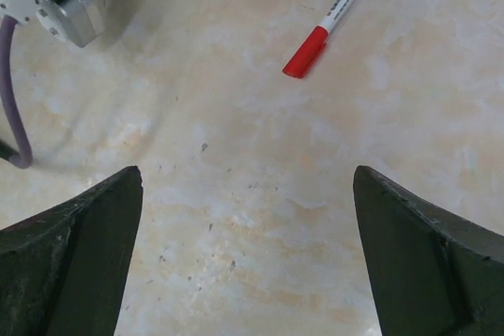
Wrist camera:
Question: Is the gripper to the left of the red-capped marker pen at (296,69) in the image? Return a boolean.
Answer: True

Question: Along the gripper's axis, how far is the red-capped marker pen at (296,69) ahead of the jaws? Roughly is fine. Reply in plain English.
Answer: The gripper's remaining advance to be level with the red-capped marker pen at (296,69) is 5 inches.

